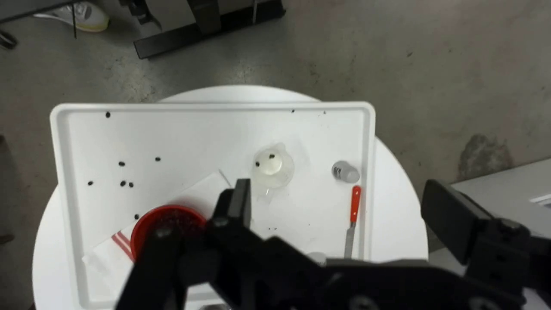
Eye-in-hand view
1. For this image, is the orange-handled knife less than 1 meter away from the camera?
Yes.
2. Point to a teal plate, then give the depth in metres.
I can't see the teal plate here.
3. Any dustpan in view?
No.
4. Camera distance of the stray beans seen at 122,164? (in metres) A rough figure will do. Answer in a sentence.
The distance from the camera to the stray beans seen at 122,164 is 0.6 meters.
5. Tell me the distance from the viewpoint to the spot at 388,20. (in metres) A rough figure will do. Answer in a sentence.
In this image, the depth of the spot at 388,20 is roughly 1.5 meters.
